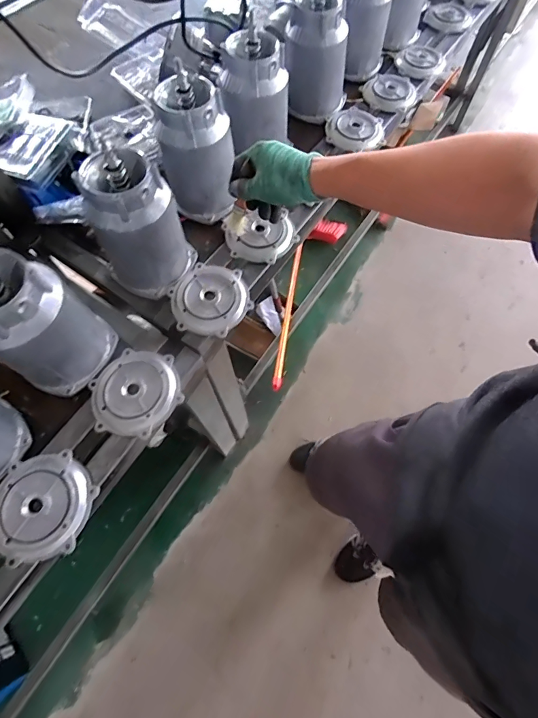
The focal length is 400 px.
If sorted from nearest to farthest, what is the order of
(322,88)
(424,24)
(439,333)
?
(322,88), (424,24), (439,333)

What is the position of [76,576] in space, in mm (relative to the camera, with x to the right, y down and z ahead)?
(-554, 615, 1294)

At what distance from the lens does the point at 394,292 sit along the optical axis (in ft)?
5.177

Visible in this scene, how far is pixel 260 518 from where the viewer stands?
1.323 metres

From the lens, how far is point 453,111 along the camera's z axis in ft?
6.171

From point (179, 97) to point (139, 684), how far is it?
1423 mm

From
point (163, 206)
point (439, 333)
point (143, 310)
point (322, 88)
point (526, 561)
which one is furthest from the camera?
point (439, 333)

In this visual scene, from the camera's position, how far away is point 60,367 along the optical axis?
582 millimetres

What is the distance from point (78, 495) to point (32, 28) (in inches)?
44.88

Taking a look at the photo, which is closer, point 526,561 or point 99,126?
point 526,561

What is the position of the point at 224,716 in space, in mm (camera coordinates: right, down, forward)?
(-113, 933, 1204)

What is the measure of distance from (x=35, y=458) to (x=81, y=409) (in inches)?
3.31

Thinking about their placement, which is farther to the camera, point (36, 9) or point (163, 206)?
point (36, 9)

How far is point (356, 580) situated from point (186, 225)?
109.9cm

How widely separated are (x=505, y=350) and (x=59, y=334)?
118.3cm

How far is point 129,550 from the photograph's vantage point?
4.350ft

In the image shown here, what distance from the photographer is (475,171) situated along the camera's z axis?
1.177 ft

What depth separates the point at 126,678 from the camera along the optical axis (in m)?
1.218

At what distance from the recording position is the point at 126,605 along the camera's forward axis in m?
1.284

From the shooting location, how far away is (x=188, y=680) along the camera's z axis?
1224 millimetres

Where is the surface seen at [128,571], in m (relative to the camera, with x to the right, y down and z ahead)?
(-0.410, 0.610, 1.301)

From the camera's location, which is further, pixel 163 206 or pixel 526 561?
pixel 163 206

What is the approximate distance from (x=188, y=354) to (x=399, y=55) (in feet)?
3.051
